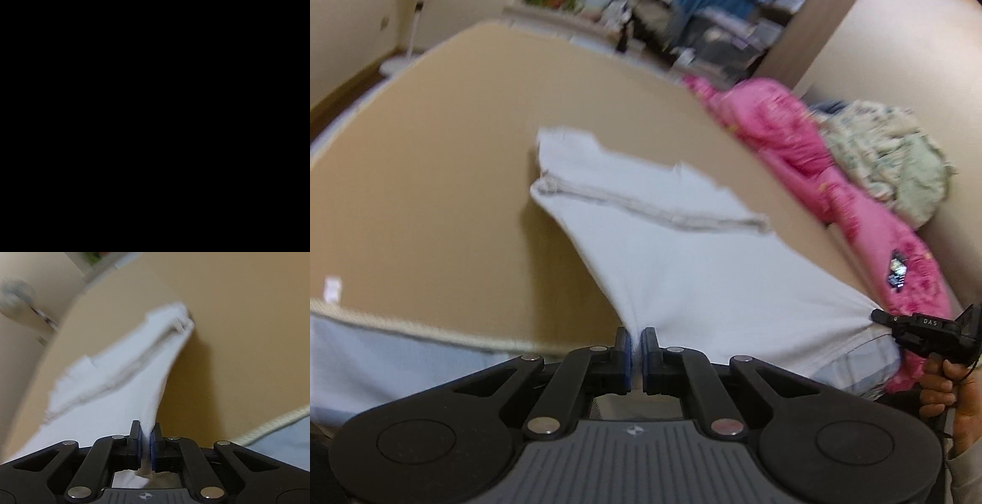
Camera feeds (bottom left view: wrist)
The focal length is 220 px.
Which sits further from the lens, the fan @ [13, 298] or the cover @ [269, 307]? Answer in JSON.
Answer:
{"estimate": "fan"}
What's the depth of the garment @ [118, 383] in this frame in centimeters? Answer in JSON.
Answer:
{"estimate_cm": 47.7}
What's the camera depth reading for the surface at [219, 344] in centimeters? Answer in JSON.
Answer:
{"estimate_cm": 42.2}
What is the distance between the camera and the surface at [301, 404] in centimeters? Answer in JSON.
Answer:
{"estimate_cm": 25.9}
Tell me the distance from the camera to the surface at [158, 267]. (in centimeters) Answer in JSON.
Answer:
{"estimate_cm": 94.9}
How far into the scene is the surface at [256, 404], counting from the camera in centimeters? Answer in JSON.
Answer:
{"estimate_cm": 30.4}
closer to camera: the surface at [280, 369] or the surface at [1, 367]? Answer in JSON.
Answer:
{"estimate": "surface at [280, 369]"}
